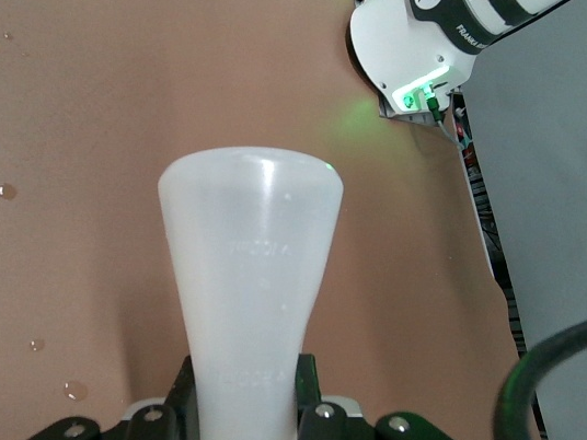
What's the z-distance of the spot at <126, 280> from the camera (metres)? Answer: It's 0.309 m away.
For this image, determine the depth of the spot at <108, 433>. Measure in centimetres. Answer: About 11.5 cm from the camera.
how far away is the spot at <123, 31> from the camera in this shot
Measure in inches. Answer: It's roughly 13.9 in from the lens.
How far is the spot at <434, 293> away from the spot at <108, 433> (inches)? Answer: Roughly 19.9 in in a straight line.
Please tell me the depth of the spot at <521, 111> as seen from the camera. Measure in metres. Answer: Its depth is about 1.171 m.
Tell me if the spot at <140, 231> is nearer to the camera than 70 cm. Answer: Yes.
